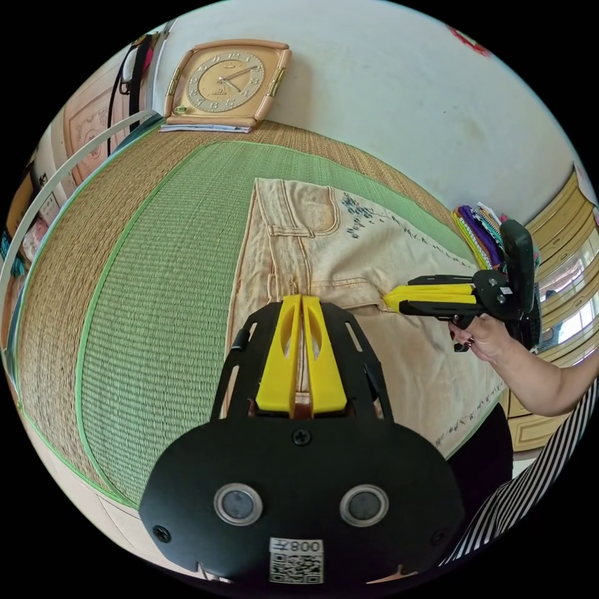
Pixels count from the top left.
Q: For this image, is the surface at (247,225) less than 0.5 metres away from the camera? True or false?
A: True
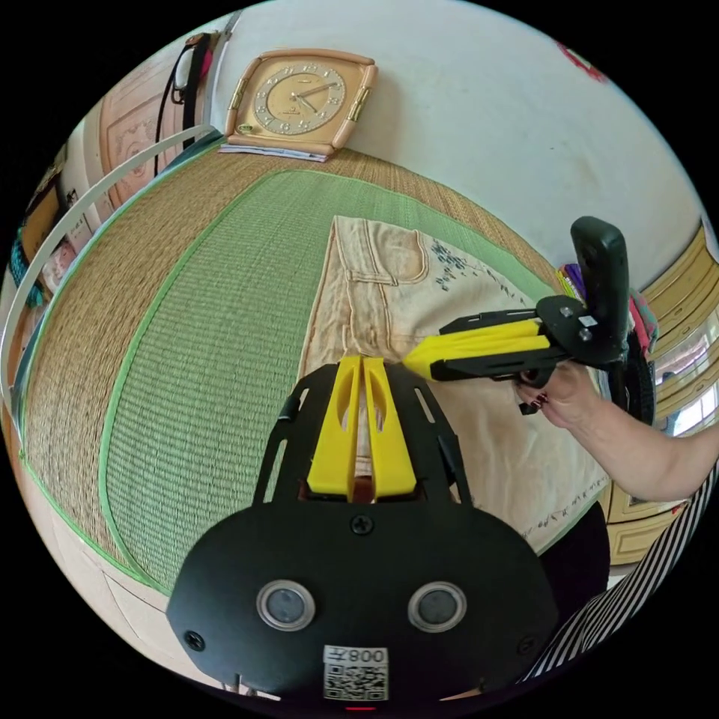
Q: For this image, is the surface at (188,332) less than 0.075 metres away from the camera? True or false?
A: False
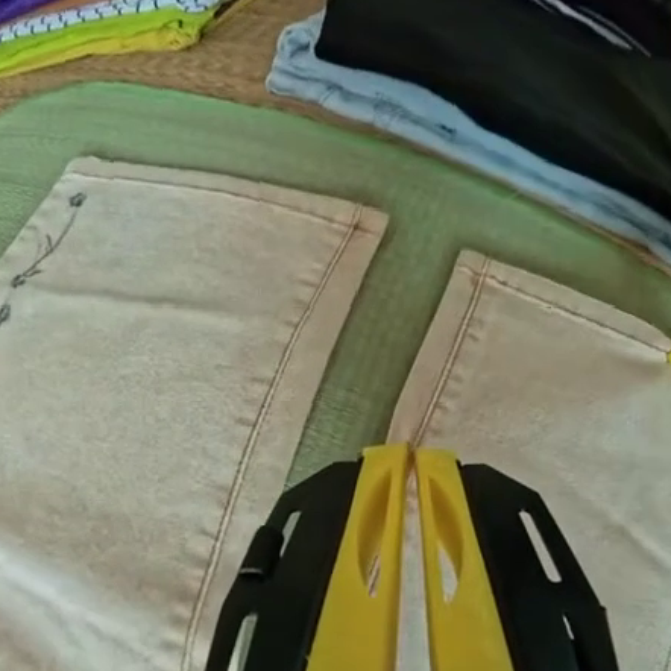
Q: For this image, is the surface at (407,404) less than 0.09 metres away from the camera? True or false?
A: False
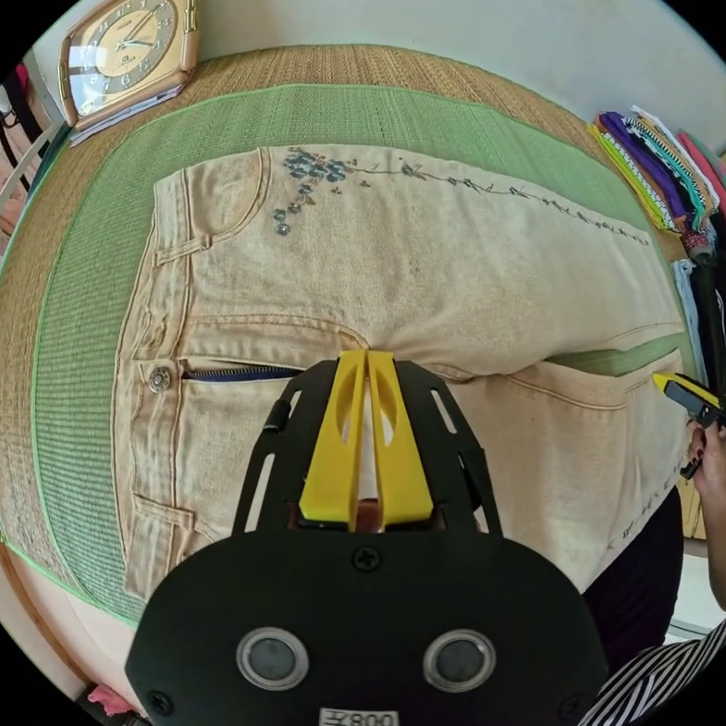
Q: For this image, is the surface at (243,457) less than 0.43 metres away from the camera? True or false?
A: True
